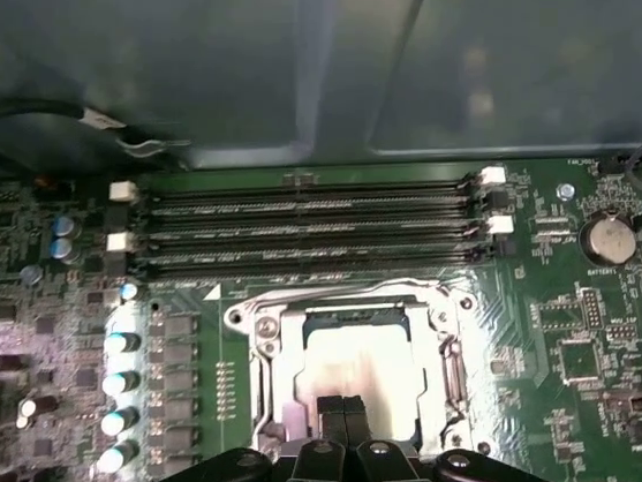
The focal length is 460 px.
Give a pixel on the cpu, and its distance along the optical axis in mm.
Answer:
(361,370), 174 mm

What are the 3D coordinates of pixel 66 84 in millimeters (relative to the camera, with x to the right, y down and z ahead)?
(-76, -47, 134)

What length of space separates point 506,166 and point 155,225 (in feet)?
0.51

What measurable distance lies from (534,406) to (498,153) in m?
0.11

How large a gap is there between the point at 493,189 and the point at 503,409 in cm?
8.8

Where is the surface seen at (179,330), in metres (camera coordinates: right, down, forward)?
(-0.054, 0.034, 0.175)

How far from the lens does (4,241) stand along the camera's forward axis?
0.18 meters

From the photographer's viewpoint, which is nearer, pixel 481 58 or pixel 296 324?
pixel 481 58

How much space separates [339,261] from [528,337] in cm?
8.4

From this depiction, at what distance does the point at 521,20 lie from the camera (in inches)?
4.53

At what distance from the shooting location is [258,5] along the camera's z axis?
0.11 m

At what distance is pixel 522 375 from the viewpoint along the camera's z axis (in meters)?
0.19

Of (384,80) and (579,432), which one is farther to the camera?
(579,432)

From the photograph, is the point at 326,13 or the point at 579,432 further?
the point at 579,432

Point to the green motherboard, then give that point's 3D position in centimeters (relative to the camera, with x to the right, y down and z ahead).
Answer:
(594, 345), at (11.4, 4.3, 19.0)

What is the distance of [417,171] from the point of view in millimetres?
199

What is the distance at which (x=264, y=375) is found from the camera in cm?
17.5

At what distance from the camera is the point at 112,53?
0.12 meters

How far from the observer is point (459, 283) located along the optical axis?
0.629ft
